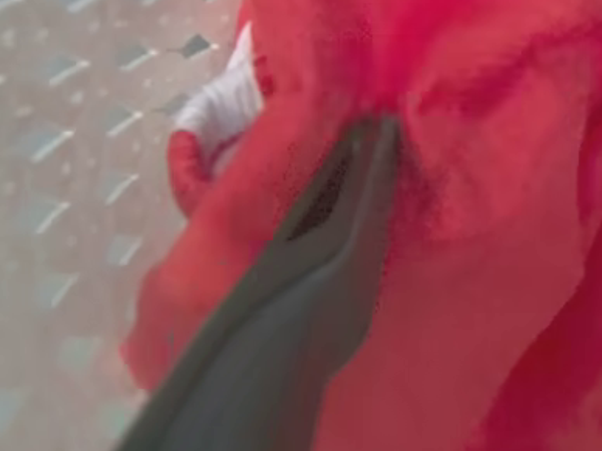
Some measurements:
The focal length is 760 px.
closest to lens, pixel column 59, row 42 or pixel column 512, row 165 = pixel column 512, row 165
range pixel column 59, row 42 to pixel column 512, row 165 = 3.1 inches
pixel column 86, row 386 depth value = 5.9 inches
estimated depth of pixel column 19, row 253 = 5.8 inches
